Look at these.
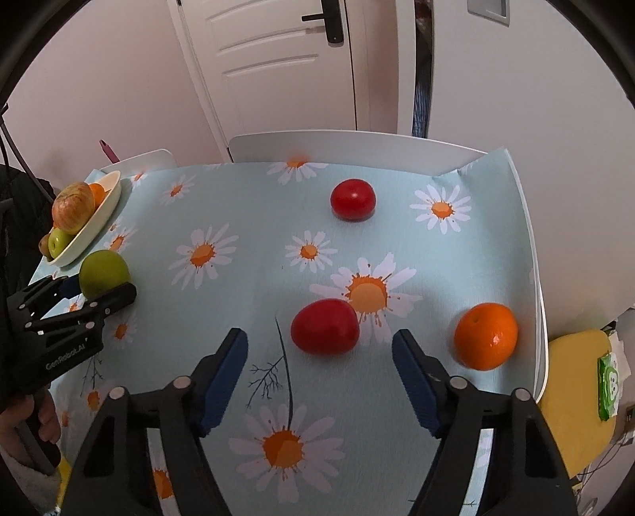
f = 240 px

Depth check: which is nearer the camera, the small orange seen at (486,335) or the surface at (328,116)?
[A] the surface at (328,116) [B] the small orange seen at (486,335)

[B] the small orange seen at (486,335)

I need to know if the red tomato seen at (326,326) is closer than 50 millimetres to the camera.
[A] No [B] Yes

[A] No

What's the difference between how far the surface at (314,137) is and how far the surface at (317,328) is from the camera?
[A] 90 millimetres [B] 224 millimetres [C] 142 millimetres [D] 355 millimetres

[A] 90 millimetres

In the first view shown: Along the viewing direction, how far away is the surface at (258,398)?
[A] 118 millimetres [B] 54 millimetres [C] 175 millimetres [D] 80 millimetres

[A] 118 millimetres

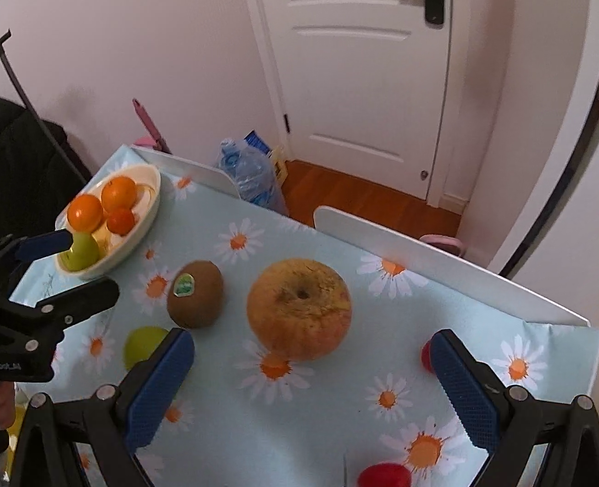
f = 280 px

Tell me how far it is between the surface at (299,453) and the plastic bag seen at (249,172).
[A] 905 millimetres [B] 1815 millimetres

[A] 905 millimetres

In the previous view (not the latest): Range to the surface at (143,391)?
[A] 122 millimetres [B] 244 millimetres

[A] 122 millimetres

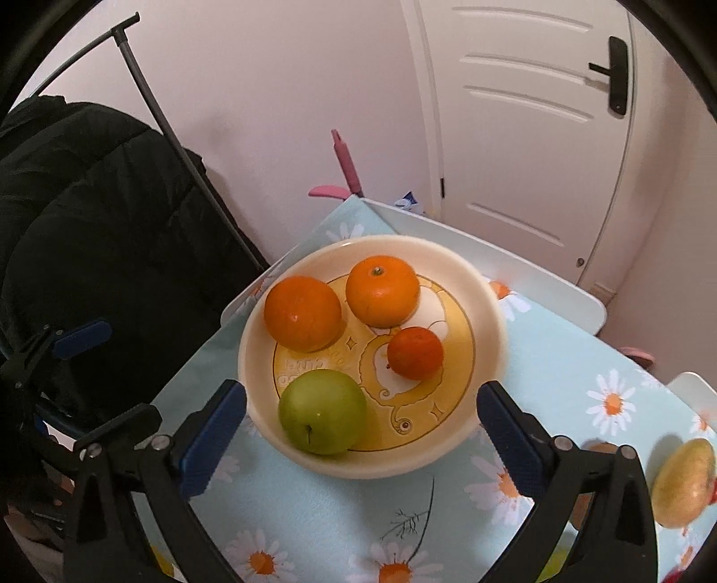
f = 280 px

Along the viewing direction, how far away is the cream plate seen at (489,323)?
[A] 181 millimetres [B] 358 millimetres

[A] 181 millimetres

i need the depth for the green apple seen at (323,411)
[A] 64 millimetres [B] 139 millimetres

[B] 139 millimetres

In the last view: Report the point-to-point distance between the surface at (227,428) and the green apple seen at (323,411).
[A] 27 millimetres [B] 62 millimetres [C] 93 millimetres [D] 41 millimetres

[B] 62 millimetres

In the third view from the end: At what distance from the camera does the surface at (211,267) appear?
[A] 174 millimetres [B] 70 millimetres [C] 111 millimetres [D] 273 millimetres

[A] 174 millimetres

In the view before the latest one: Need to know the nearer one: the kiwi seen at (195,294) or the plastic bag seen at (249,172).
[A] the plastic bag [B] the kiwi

[B] the kiwi

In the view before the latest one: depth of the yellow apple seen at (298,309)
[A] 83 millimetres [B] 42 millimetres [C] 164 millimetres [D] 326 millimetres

[C] 164 millimetres

